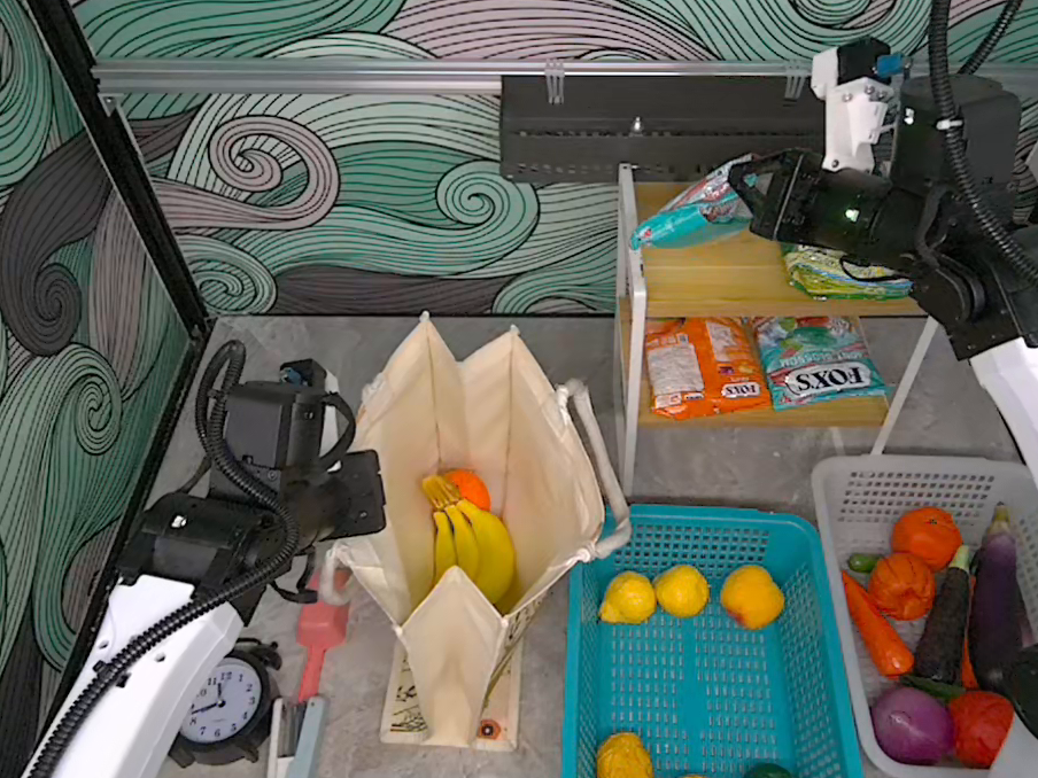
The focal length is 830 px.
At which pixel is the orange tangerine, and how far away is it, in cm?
(467, 484), 98.2 cm
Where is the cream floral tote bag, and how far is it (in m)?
(496, 474), 1.043 m
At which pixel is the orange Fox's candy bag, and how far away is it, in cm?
(695, 367), 93.6 cm
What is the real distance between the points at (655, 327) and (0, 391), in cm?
69.2
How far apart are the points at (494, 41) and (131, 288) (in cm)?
57.6
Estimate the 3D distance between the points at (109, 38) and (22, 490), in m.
0.513
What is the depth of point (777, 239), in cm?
59.8
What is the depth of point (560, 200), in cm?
111.4
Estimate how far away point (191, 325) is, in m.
1.251
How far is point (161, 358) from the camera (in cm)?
118.5
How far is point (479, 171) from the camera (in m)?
1.073
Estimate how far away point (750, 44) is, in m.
0.958
